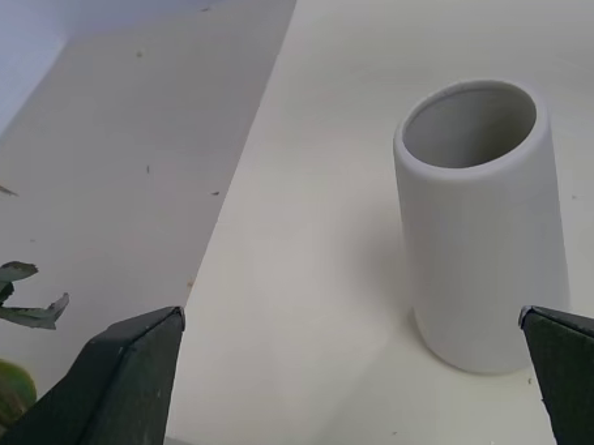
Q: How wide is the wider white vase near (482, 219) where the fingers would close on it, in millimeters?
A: The wider white vase near (482, 219): about 65 mm.
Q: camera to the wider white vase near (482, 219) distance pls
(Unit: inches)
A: Approximately 7.5 in.
